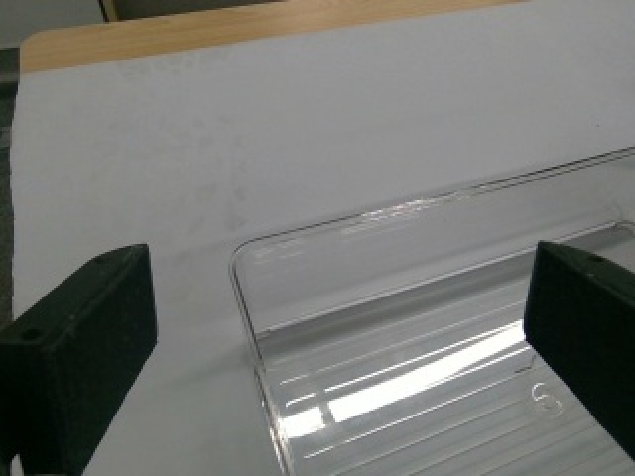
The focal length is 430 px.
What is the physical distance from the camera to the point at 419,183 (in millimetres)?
284

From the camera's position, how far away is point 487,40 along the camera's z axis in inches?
15.46

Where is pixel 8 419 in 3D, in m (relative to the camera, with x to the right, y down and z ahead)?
(-0.044, 0.026, 0.059)

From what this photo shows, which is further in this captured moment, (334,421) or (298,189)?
(298,189)

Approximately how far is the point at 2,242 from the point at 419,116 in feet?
3.187

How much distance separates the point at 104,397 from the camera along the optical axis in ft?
0.232

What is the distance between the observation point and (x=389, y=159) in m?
0.294

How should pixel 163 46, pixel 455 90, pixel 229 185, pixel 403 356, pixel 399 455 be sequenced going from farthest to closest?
pixel 163 46
pixel 455 90
pixel 229 185
pixel 403 356
pixel 399 455

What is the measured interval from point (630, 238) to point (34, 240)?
1.152ft

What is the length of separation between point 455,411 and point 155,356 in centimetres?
14.3

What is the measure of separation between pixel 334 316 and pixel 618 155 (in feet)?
0.810

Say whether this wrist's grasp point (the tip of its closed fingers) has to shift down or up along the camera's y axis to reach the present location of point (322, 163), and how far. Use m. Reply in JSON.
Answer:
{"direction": "up", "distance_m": 0.057}

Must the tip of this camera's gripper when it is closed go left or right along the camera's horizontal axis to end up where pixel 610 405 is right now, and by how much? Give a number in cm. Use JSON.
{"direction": "right", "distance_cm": 4.7}

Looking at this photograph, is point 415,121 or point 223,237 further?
point 415,121

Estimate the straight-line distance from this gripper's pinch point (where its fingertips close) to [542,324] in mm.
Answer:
50

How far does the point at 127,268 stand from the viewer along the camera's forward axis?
8.0 cm

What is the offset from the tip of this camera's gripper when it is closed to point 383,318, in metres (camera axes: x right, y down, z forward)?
(0.031, 0.034, 0.111)

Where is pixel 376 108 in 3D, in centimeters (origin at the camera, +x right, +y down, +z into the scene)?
(4.3, -9.7, 32.5)

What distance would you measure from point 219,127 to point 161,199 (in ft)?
0.236

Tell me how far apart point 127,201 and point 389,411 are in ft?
0.614

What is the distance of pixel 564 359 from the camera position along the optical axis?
0.088m

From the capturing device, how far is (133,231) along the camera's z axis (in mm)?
242

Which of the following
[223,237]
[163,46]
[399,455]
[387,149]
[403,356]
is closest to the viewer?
[399,455]

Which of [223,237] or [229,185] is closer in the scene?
[223,237]

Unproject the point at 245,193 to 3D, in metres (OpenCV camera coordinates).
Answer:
(-0.045, -0.028, 0.265)

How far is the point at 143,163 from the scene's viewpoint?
27.2cm

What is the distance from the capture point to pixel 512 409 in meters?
0.204
